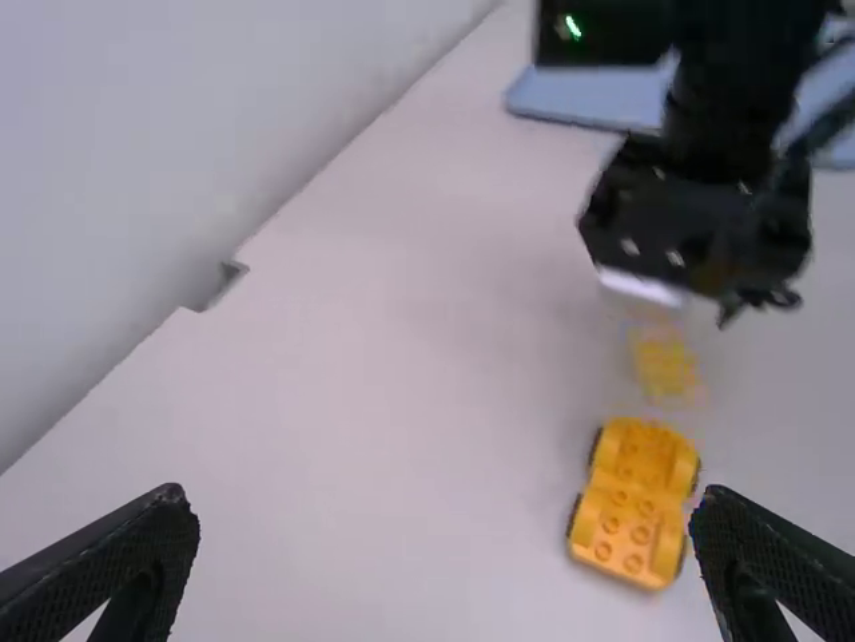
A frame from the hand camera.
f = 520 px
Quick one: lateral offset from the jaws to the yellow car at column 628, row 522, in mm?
Right by 105 millimetres.
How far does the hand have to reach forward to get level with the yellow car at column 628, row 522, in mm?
142 millimetres.
